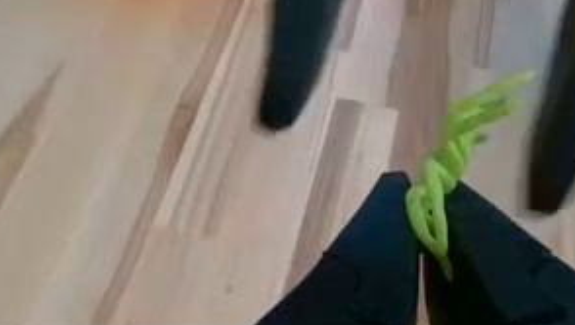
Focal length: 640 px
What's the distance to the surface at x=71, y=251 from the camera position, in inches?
In camera coordinates, the surface at x=71, y=251 has a depth of 15.6 in.
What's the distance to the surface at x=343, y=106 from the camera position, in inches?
In camera coordinates, the surface at x=343, y=106 has a depth of 16.9 in.
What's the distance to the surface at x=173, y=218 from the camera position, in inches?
In camera coordinates, the surface at x=173, y=218 has a depth of 15.9 in.
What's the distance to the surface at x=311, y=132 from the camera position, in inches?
In camera coordinates, the surface at x=311, y=132 has a depth of 16.6 in.
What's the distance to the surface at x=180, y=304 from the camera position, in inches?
In camera coordinates, the surface at x=180, y=304 has a depth of 14.9 in.
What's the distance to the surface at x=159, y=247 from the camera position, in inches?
In camera coordinates, the surface at x=159, y=247 has a depth of 15.5 in.
